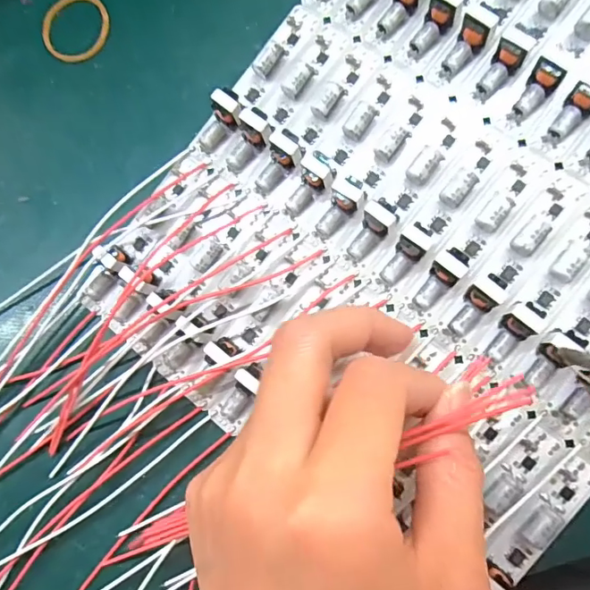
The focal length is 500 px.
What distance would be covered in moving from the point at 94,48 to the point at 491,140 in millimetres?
168

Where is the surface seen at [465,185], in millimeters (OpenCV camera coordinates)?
(60, -38, 178)

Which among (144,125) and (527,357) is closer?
(527,357)

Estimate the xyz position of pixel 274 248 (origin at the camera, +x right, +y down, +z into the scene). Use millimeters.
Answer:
(-8, -18, 195)

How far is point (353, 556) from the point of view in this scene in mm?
104

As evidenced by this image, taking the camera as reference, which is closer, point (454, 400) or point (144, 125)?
point (454, 400)

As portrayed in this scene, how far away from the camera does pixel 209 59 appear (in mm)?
209

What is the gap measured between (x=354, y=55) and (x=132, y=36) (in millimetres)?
95

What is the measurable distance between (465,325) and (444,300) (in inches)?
0.49

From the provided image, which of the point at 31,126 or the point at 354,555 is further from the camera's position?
the point at 31,126

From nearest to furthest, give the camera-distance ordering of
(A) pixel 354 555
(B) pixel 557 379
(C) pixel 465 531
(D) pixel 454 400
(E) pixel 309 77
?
(A) pixel 354 555, (C) pixel 465 531, (D) pixel 454 400, (B) pixel 557 379, (E) pixel 309 77

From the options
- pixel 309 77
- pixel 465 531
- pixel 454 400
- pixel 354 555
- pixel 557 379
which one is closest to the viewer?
pixel 354 555

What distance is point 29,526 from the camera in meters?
0.194

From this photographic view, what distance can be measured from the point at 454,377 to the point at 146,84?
0.558ft

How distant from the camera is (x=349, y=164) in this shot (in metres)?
0.194

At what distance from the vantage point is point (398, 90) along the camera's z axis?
0.195 meters

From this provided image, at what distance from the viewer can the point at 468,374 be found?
178mm

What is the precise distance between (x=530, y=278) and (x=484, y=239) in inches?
0.82

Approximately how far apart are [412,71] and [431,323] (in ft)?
0.317

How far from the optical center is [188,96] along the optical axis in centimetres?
20.8

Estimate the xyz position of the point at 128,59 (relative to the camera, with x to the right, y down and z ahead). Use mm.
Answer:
(-71, -100, 213)

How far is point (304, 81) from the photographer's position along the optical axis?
195 millimetres

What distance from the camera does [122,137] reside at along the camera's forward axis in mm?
211
